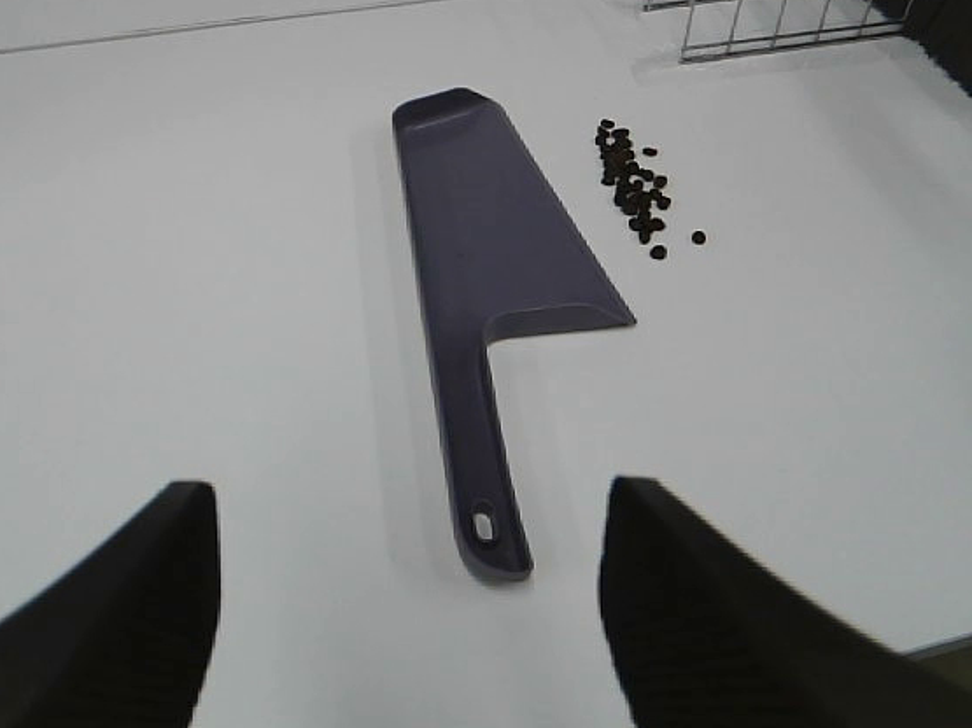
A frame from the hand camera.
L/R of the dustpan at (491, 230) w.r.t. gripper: right
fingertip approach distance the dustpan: 39.2 cm
